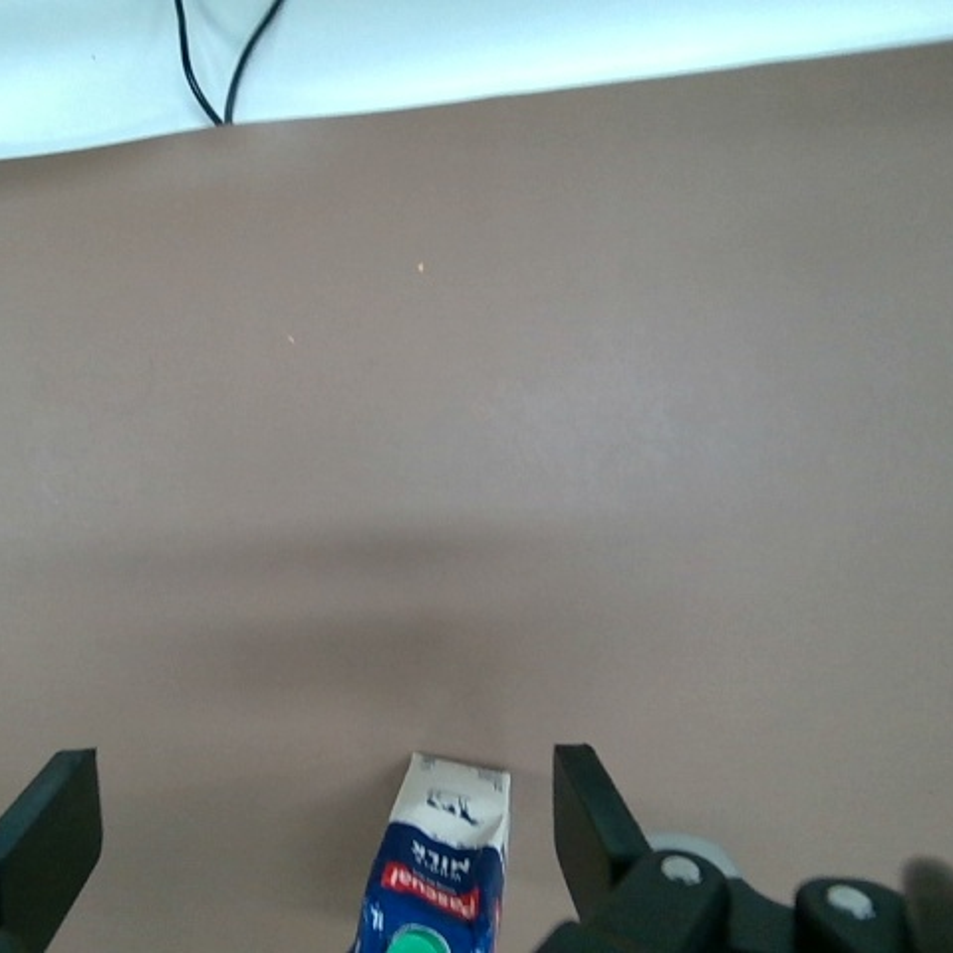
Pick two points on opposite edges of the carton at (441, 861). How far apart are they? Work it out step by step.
Real size ~ 7.9 cm
Edges: (379, 851), (505, 872)
Apparent size = sqrt((505 - 379)**2 + (872 - 851)**2) = 128 px
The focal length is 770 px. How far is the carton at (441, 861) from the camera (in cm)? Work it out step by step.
Depth = focal length * real size / apparent size = 770 * 7.9 / 128 = 47.5 cm
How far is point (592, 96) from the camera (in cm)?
56.7
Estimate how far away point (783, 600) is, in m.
0.544
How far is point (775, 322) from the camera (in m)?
0.545
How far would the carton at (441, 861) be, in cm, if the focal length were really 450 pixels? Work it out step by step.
Depth = focal length * real size / apparent size = 450 * 7.9 / 128 = 27.8 cm
